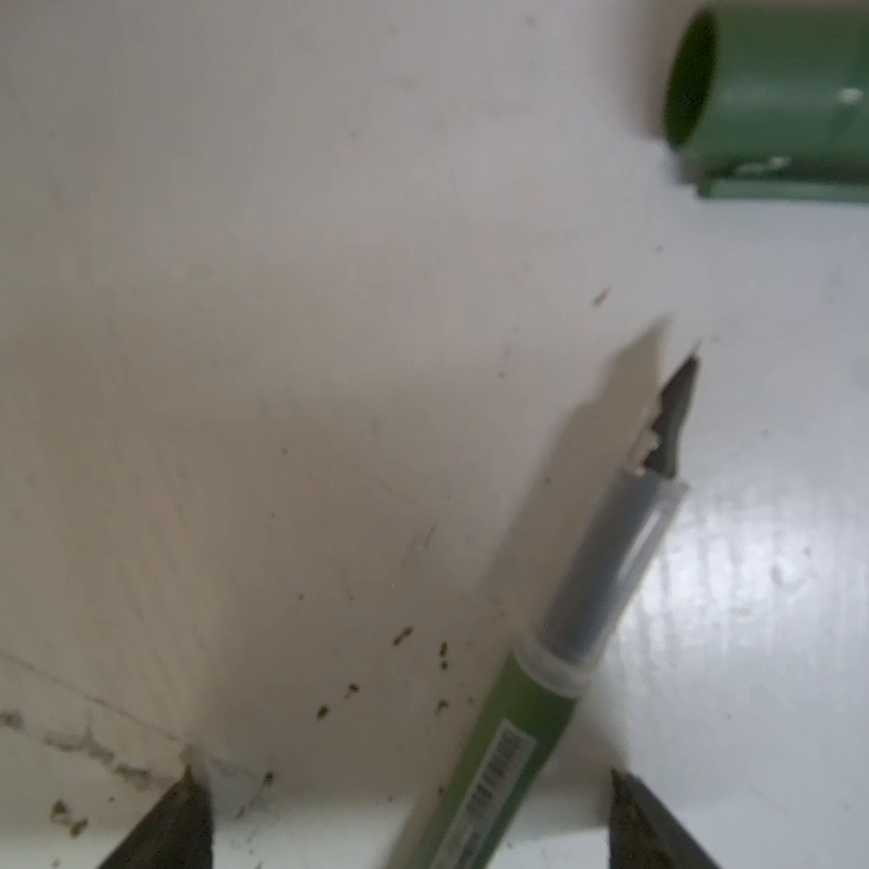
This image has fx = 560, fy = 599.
> Tell me how to nudge the arm so it's aiming right at the green pen @ <545, 678>. Tell me briefly.
1.9cm to the right and 3.1cm up.
